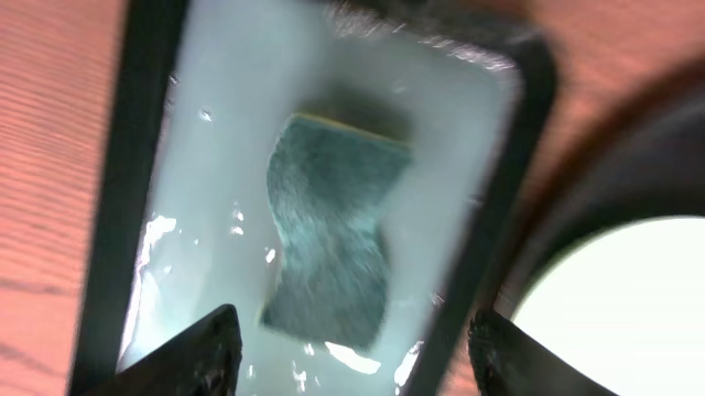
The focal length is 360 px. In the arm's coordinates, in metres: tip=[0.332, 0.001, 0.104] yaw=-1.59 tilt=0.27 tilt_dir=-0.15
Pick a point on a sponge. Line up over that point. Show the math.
Sponge: pixel (331, 241)
Going straight down, the gripper lands at: (347, 232)
Offset right in the picture ~ -0.008 m
Offset up in the picture ~ -0.005 m
Picture right, in the arm's axes = (cos(yaw), sin(yaw)) = (cos(-1.59), sin(-1.59)) = (-0.019, -1.000)
Picture up, in the arm's axes = (-sin(yaw), cos(yaw)) = (1.000, -0.019)
Move = offset right * picture right + offset up * picture up = -0.008 * (-0.019, -1.000) + (-0.005) * (1.000, -0.019) = (-0.005, 0.008) m
Target = tip + move = (0.332, 0.001) + (-0.005, 0.008) = (0.327, 0.009) m
Length of the move = sqrt((-0.005)**2 + 0.008**2) = 0.009 m
Lined up to begin with (within 0.02 m)? 0.009 < 0.02, so yes
